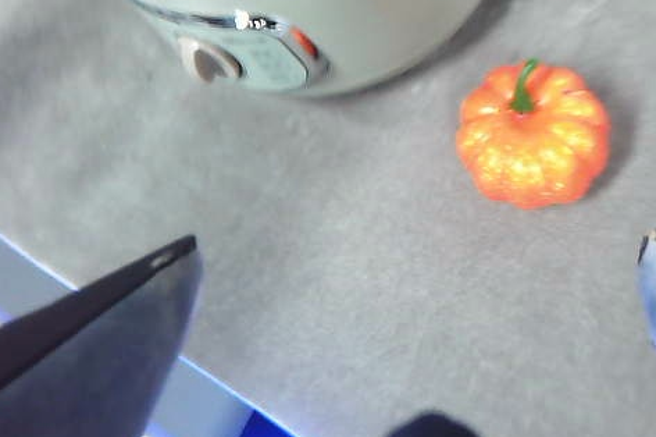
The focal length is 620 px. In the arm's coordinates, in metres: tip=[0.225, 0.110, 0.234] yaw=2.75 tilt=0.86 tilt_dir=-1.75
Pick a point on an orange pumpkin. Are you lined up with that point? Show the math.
Orange pumpkin: pixel (533, 134)
Spot straight below the gripper: (519, 367)
Error right in the image ≈ 0.018 m
Error up in the image ≈ 0.107 m
Image right, in the arm's axes = (cos(yaw), sin(yaw)) = (cos(2.75), sin(2.75)) = (-0.924, 0.382)
Image up, in the arm's axes = (-sin(yaw), cos(yaw)) = (-0.382, -0.924)
Move = error right × image right + error up × image up = 0.018 × (-0.924, 0.382) + 0.107 × (-0.382, -0.924) = (-0.058, -0.092) m
Goal = tip + move = (0.225, 0.110) + (-0.058, -0.092) = (0.167, 0.018) m
Distance to move = √((-0.058)² + (-0.092)²) = 0.109 m
Lined up (within 0.02 m)? 0.109 ≥ 0.02, so no
